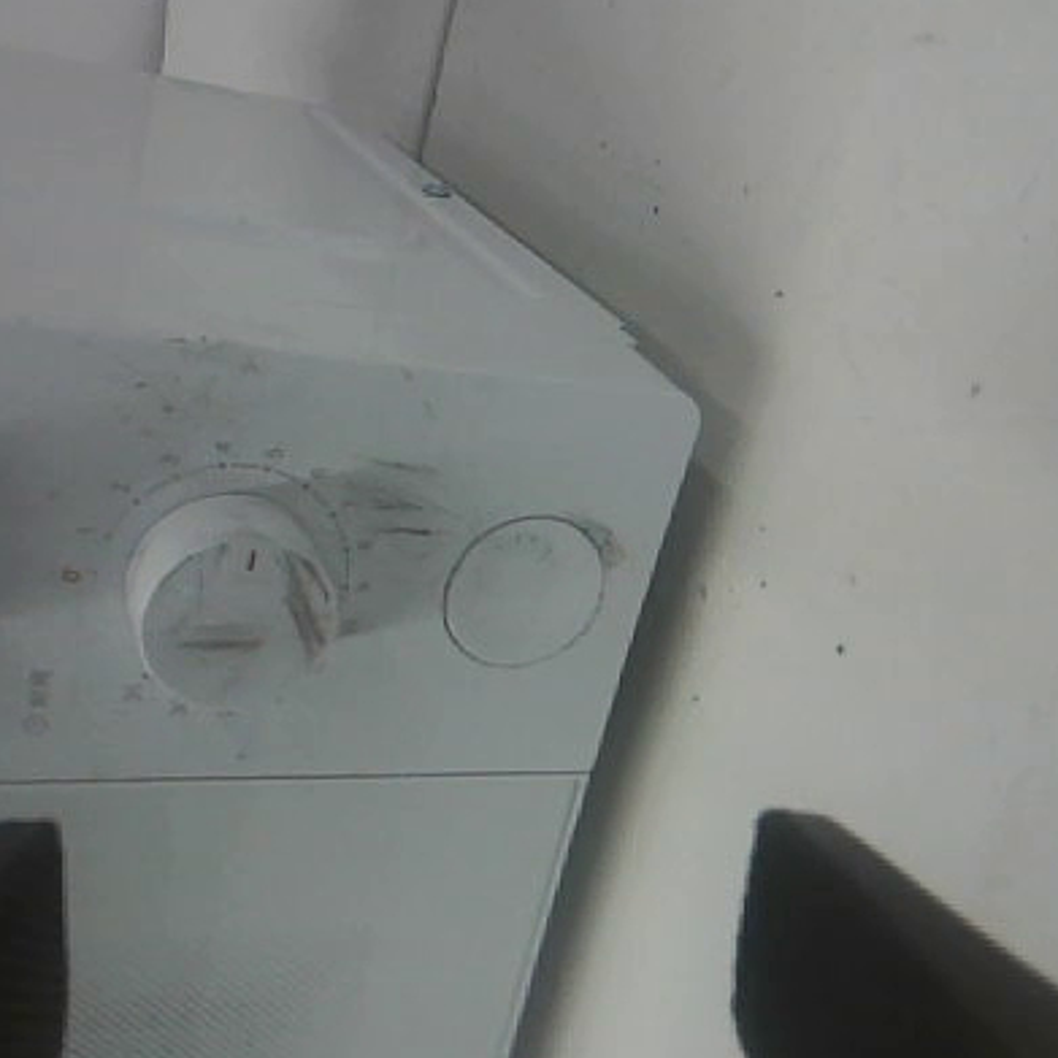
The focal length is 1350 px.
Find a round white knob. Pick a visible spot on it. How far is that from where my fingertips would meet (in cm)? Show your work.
Where the fingertips would meet: at (402, 912), depth: about 12.0 cm
Round white knob: at (228, 588), depth: about 23.8 cm
Ahead = object depth - fingertip depth = 23.8 - 12.0 = 11.8 cm
Right of the fingertips: about -3.0 cm
Down from the fingertips: about -2.6 cm
Distance = sqrt(ahead^2 + right^2 + down^2) = sqrt(11.8^2 + (-3.0)^2 + (-2.6)^2) = 12.4 cm
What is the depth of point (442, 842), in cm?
30.2
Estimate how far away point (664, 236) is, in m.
0.319
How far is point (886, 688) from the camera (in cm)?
24.0
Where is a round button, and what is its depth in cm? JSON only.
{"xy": [523, 593], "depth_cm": 27.5}
